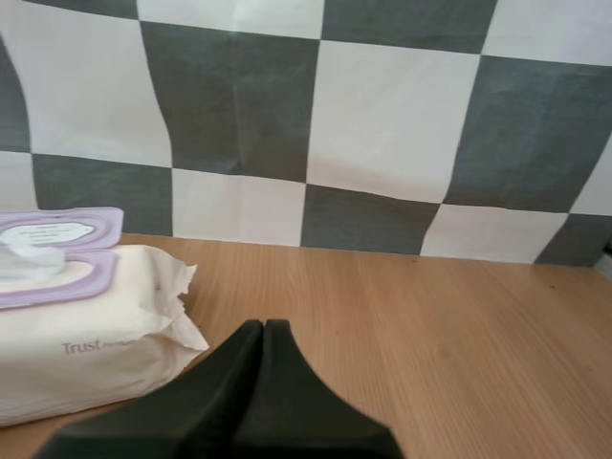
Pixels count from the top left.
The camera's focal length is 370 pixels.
is the camera less than 20 centimetres away from point [274, 31]
Reply YES or NO. Answer: NO.
For point [224, 243] and point [198, 296], whose distance to the camera is larger? Tell me briefly. Answer: My answer is point [224, 243].
need distance point [529, 159] to point [274, 31]
I need it in cm. No need to be exact. Tell me briefly. Answer: Best guess: 30 centimetres.
